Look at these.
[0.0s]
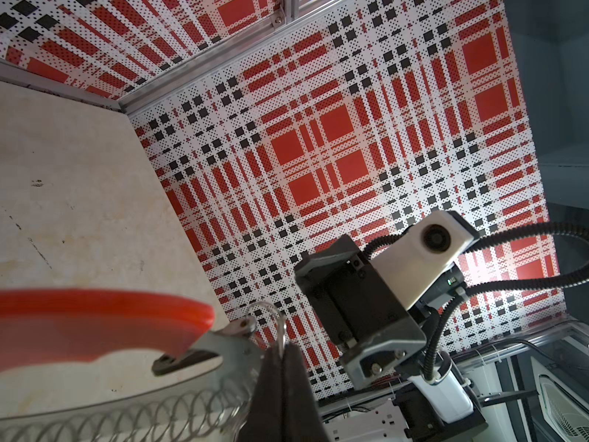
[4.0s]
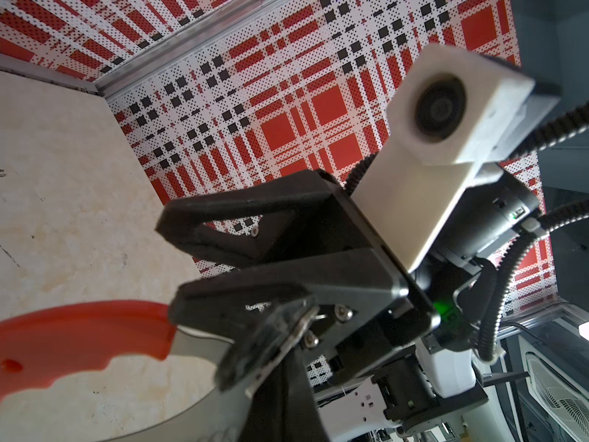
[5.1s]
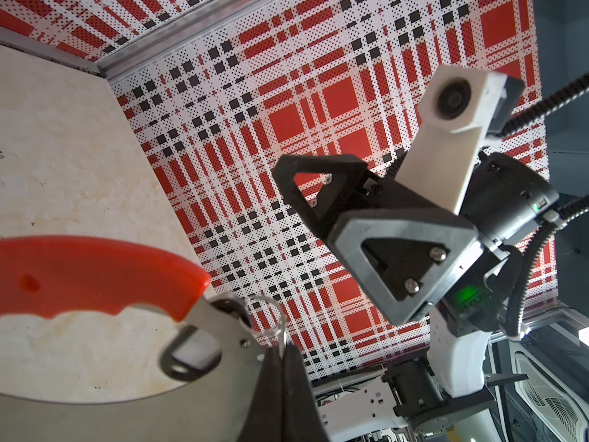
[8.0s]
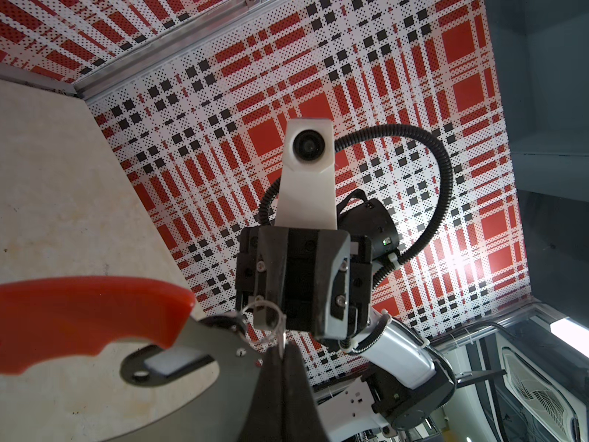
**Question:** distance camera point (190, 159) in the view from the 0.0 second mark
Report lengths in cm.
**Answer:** 67 centimetres.

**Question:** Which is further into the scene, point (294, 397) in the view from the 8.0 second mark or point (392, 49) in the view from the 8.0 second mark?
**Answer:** Point (392, 49) in the view from the 8.0 second mark.

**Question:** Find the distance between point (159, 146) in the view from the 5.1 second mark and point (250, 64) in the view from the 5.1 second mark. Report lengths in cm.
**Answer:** 29 centimetres.

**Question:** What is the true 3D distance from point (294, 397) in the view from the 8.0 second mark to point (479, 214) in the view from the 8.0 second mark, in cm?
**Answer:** 86 centimetres.

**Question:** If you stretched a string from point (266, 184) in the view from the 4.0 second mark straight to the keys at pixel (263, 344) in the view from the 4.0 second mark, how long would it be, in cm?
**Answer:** 6 centimetres.

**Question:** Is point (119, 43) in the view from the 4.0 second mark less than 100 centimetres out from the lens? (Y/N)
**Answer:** Y.

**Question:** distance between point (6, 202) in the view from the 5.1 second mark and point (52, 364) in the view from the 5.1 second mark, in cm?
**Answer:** 17 centimetres.

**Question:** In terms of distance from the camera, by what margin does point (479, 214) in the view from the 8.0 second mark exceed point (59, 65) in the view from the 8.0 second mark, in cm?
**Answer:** 29 centimetres.

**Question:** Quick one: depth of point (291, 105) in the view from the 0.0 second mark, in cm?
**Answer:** 64 centimetres.

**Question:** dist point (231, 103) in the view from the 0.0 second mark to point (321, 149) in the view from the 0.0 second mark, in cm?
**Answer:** 26 centimetres.

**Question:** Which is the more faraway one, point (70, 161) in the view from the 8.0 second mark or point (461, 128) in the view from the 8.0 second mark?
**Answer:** Point (461, 128) in the view from the 8.0 second mark.

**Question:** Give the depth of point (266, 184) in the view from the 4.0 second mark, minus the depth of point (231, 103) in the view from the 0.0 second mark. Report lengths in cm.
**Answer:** -52 centimetres.

